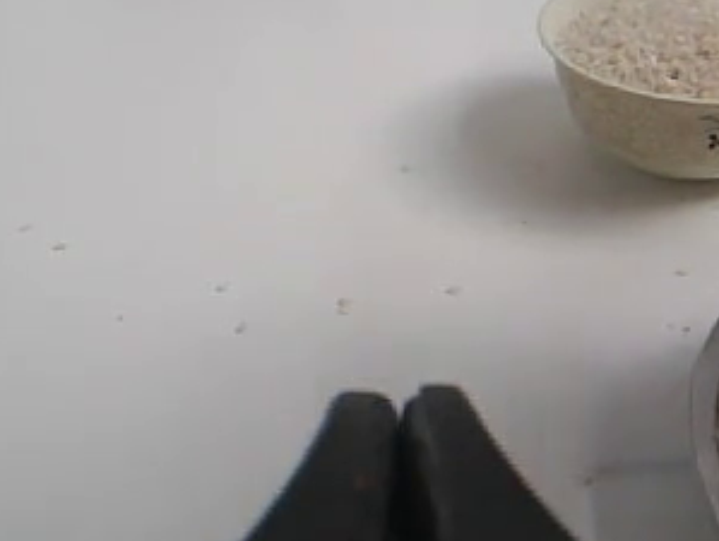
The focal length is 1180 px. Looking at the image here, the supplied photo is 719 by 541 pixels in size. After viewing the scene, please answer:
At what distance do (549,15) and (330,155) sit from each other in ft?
0.36

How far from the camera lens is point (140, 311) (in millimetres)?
422

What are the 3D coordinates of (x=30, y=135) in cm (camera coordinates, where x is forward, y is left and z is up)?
(52.3, 14.5, 5.9)

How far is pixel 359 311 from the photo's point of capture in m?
0.42

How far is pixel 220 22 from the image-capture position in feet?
2.00

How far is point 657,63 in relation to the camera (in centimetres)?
46.6

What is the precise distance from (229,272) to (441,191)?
0.313 feet

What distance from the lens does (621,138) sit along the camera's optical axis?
0.45m

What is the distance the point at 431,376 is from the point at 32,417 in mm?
127

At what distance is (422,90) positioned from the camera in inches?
21.47

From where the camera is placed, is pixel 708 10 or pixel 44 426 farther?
pixel 708 10

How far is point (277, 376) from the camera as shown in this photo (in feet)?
1.29

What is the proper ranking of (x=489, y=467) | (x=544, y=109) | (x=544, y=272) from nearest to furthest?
(x=489, y=467) < (x=544, y=272) < (x=544, y=109)

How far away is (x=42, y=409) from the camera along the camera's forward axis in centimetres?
38.4

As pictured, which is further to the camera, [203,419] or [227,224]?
[227,224]

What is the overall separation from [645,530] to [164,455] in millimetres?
143

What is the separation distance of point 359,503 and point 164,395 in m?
0.30

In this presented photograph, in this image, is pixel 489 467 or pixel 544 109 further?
pixel 544 109

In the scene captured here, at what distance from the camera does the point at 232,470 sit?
359mm

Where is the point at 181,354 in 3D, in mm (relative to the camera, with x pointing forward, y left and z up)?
(402, 60, -28)

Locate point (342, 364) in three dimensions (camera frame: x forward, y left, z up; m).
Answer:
(0.396, 0.006, -0.031)

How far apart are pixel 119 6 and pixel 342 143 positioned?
19.1cm

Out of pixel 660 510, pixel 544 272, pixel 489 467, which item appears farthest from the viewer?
pixel 544 272
